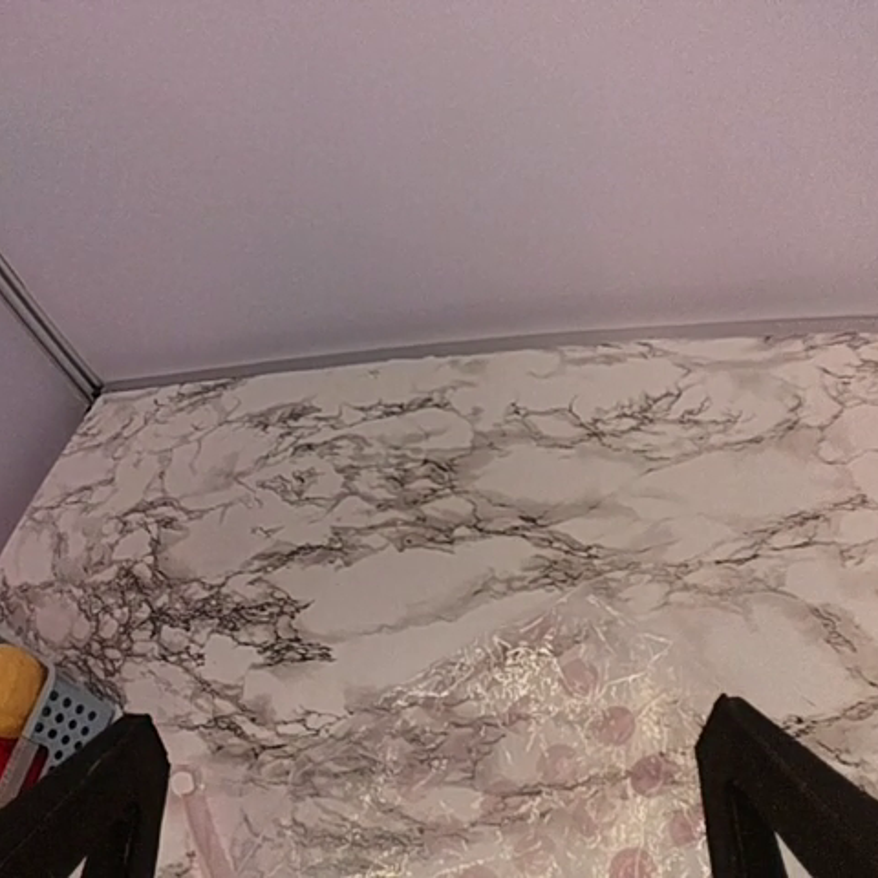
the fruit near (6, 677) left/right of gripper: left
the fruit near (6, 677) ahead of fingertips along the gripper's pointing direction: 197 millimeters
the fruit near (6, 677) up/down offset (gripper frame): 245 millimeters down
